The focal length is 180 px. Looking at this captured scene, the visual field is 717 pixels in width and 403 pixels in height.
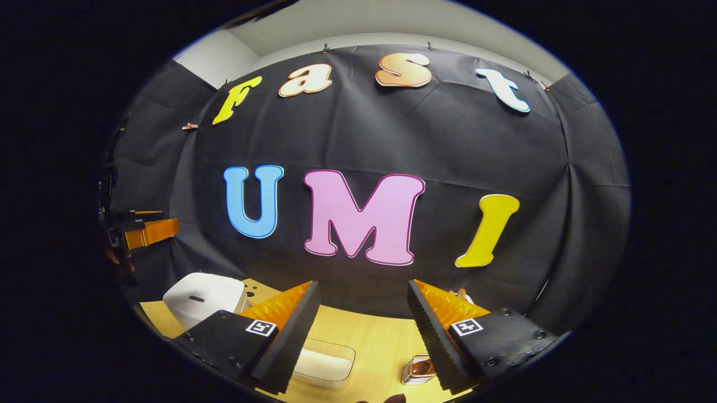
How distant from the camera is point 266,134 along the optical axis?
0.55 meters

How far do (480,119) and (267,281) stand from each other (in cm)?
115.9

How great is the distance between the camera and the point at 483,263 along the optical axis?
488 millimetres

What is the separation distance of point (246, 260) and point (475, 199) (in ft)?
3.10

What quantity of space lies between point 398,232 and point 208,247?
3.170ft

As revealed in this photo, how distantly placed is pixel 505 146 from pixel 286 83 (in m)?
0.86

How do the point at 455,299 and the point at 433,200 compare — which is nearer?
the point at 455,299

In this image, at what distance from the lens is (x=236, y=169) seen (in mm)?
576

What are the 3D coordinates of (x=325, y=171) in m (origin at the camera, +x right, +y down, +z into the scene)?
(-0.100, -0.121, 0.511)

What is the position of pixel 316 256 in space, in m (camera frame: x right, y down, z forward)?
(-0.149, 0.187, 0.579)

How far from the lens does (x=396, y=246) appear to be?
0.51m

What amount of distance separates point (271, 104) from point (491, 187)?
84.3cm

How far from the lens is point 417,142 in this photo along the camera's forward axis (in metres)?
0.47

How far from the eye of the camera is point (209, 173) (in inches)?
23.99

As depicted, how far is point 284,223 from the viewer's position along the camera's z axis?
57.3 centimetres

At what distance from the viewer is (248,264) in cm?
69.3

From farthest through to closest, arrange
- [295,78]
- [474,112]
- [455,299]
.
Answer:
[295,78] → [474,112] → [455,299]

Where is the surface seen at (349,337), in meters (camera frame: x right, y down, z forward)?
(-0.035, 0.521, 0.480)

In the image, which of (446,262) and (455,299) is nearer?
(455,299)

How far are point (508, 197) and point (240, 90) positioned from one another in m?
1.21

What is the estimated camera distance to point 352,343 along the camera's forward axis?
0.44 m

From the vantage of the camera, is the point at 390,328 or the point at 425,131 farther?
the point at 390,328

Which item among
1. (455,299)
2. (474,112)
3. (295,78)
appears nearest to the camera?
(455,299)
